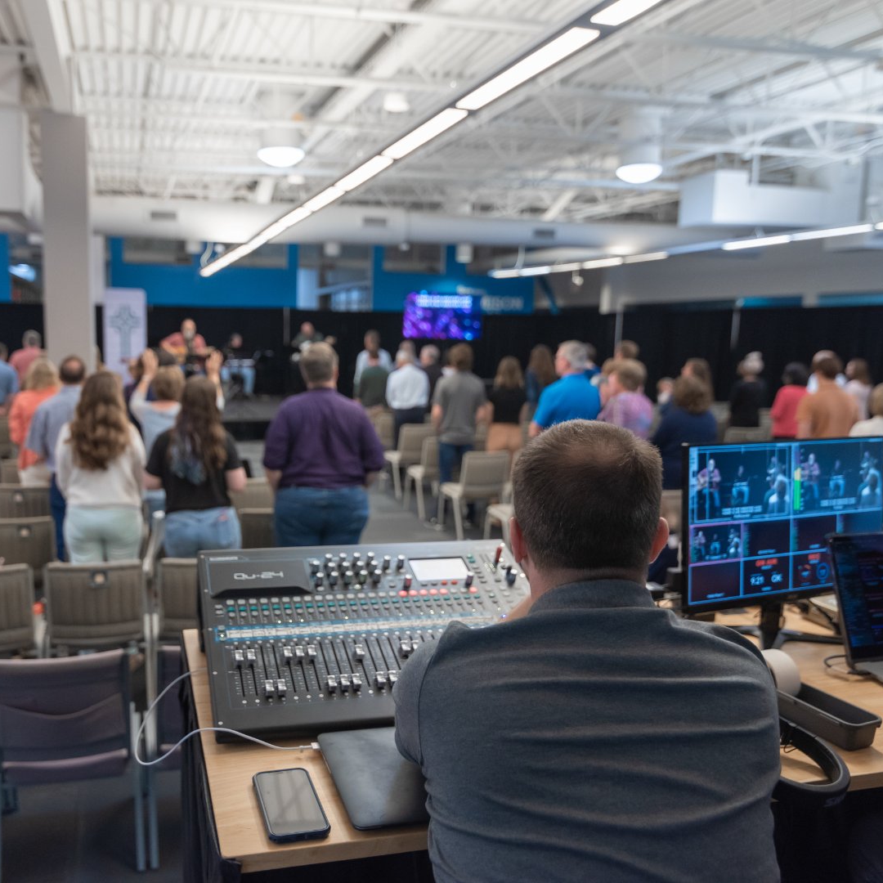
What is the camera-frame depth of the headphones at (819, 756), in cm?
124.8
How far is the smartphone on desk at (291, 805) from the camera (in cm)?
117.3
